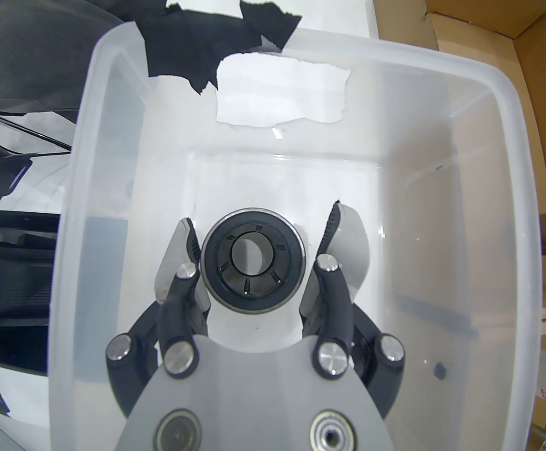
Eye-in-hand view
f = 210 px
Is the point at 434,359 out past 5cm from the camera?
yes

Camera-to-point at 404,392 range? Reply in plain English.
13.7cm from the camera.

For this image, is the point at 172,62 less than 20cm away from the camera?
yes

If I drew a straight line from the point at 280,240 to the point at 434,206, how long would it be? Reply in plain English.
Roughly 10.6cm in a straight line.

Determine the distance from the point at 404,392 to the point at 172,62. Reply in plain English.
approx 25.2cm

How far is the point at 280,240 from where the picture was taken? Reply in plain English.
Approximately 10.3cm.

